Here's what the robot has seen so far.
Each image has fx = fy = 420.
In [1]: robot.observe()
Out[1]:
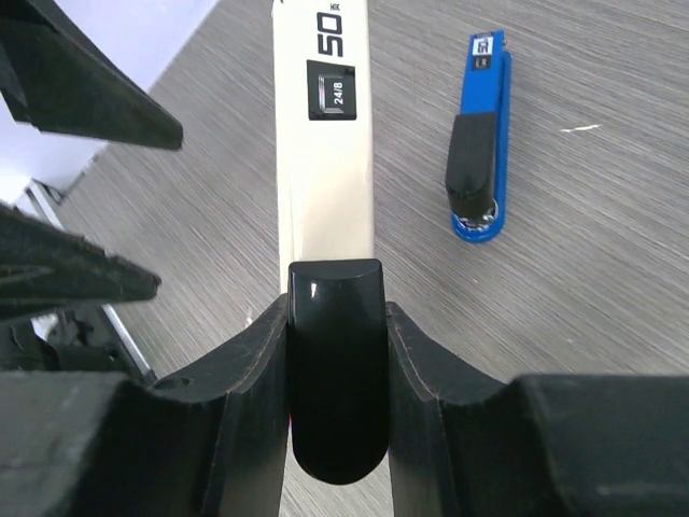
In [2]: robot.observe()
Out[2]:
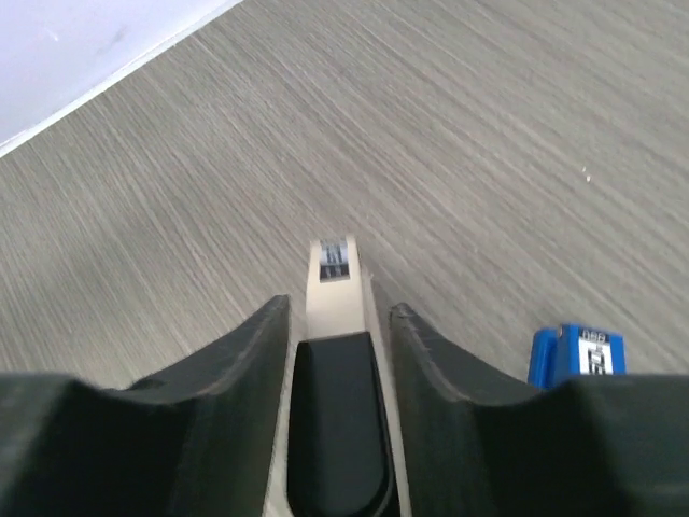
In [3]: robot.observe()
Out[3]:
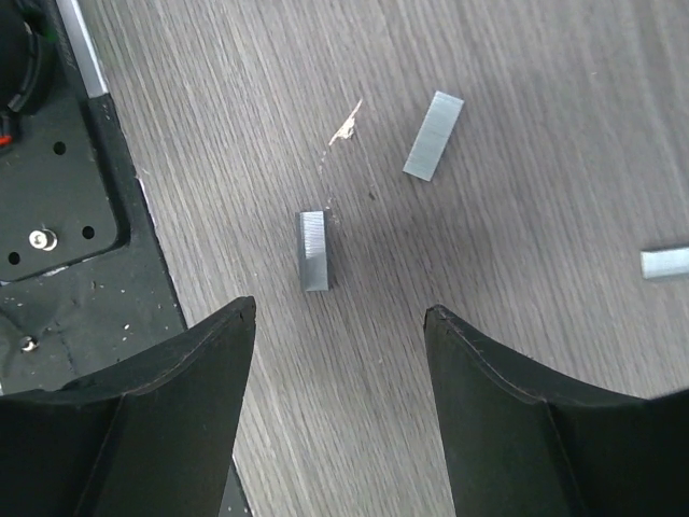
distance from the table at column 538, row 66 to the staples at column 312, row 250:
12.3 centimetres
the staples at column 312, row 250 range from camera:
19.0 centimetres
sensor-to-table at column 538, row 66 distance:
17.3 centimetres
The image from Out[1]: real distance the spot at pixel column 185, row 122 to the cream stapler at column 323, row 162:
40.2 centimetres
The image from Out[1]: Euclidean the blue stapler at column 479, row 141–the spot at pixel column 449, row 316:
11.8 centimetres
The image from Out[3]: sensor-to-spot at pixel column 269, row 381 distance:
19.7 centimetres
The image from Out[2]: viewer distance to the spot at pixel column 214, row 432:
6.2 centimetres
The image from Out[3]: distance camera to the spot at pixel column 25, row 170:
19.4 centimetres
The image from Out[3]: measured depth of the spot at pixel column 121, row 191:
19.6 centimetres
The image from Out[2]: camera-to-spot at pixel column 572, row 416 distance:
3.5 centimetres
